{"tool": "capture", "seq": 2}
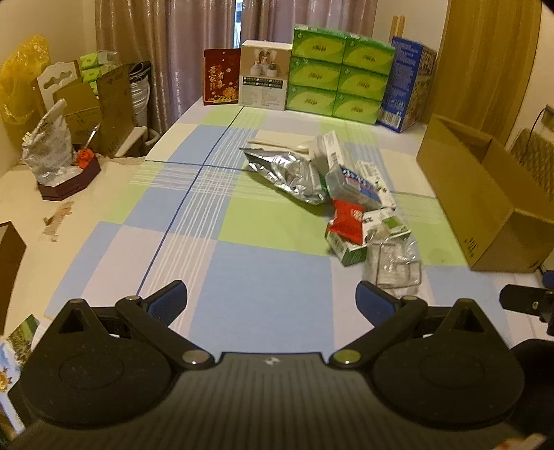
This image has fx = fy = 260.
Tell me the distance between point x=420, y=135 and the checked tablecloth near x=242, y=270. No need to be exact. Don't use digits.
Twenty-eight inches.
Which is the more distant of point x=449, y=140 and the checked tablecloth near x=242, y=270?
Point x=449, y=140.
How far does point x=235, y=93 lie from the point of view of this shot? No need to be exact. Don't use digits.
Twenty-six inches.
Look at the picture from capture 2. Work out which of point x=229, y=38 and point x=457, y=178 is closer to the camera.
Point x=457, y=178.
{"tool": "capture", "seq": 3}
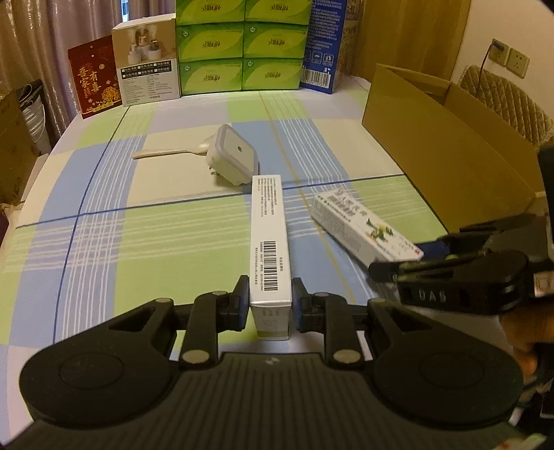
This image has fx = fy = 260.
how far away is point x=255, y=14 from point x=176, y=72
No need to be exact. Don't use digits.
Eight inches.
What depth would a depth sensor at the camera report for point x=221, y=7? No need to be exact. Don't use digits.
Fourteen inches.
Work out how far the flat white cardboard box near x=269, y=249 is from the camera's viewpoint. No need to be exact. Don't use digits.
Six inches.
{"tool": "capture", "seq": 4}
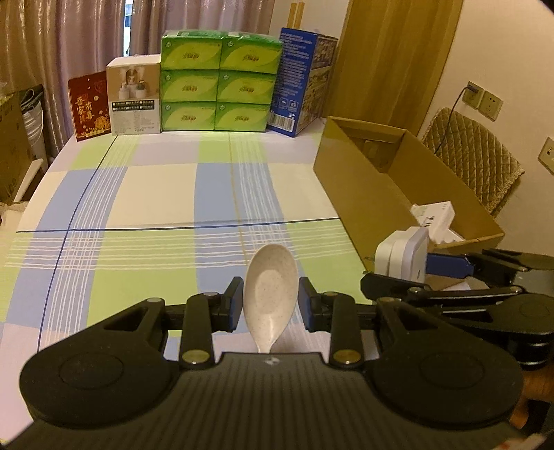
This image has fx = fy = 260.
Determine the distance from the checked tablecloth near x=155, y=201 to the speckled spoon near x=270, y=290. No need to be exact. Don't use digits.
Thirteen inches.
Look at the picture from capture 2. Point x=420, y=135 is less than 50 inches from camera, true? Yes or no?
Yes.
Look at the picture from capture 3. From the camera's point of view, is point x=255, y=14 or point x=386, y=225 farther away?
Point x=255, y=14.
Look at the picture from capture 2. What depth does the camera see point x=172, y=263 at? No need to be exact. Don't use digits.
Twelve inches.
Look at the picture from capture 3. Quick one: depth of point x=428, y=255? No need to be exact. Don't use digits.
Eight inches.
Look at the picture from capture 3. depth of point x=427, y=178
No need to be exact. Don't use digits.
Twelve inches.
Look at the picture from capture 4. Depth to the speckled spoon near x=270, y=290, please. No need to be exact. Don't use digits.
Six inches.
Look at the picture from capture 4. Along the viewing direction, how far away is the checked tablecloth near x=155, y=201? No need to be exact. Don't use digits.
Sixteen inches.
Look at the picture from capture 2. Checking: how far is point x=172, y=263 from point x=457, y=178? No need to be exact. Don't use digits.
Nineteen inches.
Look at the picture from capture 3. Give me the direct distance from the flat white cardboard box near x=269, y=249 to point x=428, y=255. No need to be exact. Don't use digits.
Six inches.
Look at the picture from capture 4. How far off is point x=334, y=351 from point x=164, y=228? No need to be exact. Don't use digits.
Fourteen inches.
